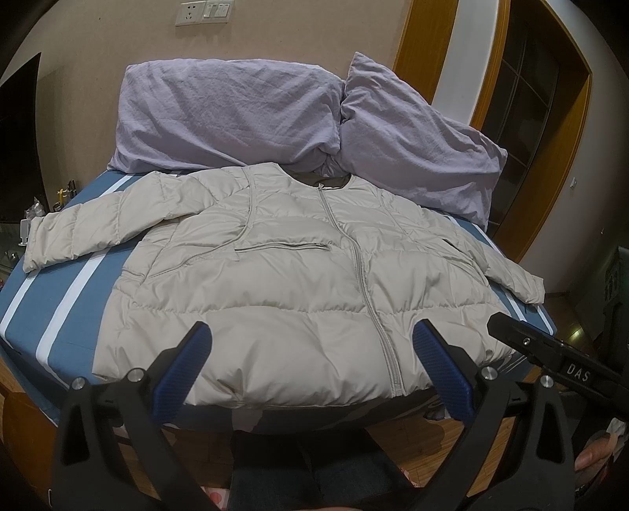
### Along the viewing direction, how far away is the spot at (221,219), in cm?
Depth: 34.5 cm.

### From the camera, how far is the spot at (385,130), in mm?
Looks like 546 mm.

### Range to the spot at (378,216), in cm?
It's roughly 47.9 cm from the lens.

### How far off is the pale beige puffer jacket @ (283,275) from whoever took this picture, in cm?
26.3 cm from the camera.

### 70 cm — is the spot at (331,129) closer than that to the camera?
Yes

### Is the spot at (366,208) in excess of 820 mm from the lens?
No

